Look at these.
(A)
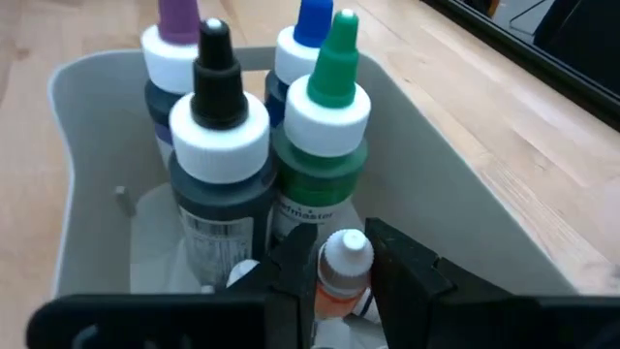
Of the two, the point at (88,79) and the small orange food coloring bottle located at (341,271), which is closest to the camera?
The small orange food coloring bottle located at (341,271).
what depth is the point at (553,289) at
Roughly 8.9 centimeters.
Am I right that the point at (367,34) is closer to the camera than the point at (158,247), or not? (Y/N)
N.
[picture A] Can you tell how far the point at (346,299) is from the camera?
Roughly 9.6 centimeters.
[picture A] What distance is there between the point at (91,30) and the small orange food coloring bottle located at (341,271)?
Roughly 33.2 centimeters.
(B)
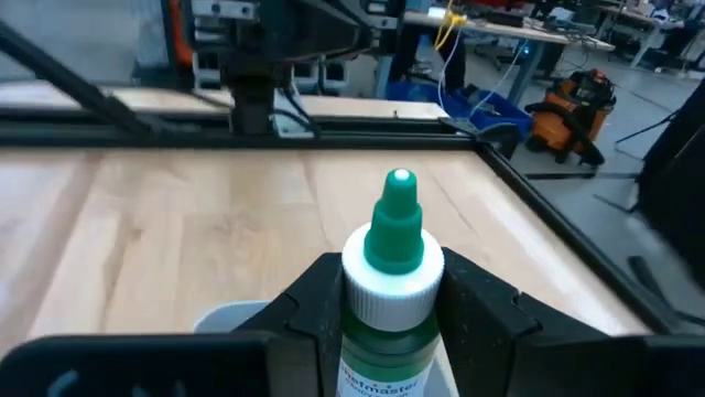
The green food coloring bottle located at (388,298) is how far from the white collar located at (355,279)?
Roughly 0.9 centimeters.
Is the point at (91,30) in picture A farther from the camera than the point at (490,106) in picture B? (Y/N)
N.
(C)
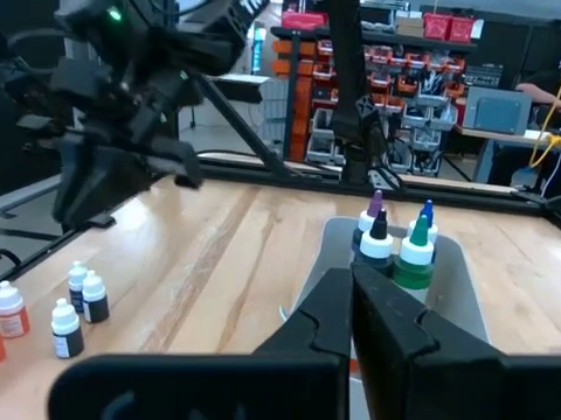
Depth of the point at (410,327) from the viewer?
Roughly 6.6 centimeters.
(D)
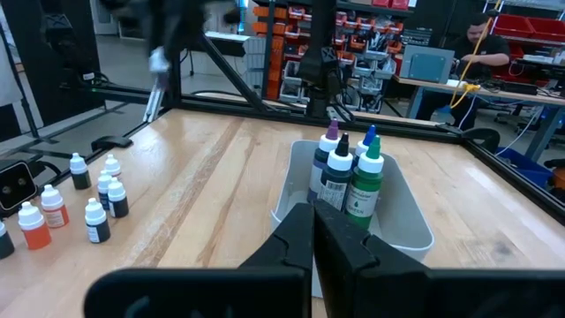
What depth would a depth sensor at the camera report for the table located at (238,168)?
Roughly 47.4 centimeters.
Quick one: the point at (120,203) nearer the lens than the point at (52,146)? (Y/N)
Y.
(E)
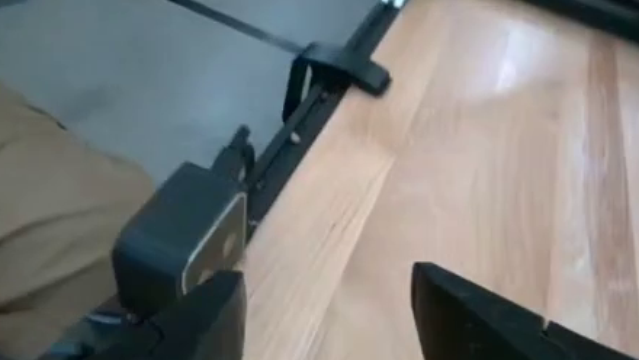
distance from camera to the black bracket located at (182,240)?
Roughly 14.1 centimeters.
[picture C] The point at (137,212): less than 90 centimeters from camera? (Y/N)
Y.
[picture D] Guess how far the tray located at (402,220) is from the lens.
Roughly 30.4 centimeters.
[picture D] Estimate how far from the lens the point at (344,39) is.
Roughly 210.8 centimeters.
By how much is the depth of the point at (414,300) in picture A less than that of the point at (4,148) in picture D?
191.2 centimeters.
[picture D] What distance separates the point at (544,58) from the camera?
Roughly 341.2 centimeters.
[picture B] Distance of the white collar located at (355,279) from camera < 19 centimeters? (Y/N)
Y.
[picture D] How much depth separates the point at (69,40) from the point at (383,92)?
Roughly 161.9 centimeters.
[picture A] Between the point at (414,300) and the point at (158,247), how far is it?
Roughly 13.4 centimeters.
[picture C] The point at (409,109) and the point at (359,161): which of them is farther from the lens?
The point at (409,109).
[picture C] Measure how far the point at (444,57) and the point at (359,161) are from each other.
Roughly 172.4 centimeters.
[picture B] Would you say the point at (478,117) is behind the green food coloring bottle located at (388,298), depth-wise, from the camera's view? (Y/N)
Y.
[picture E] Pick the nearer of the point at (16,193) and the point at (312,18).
The point at (16,193).
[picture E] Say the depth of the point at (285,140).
Roughly 26.3 centimeters.
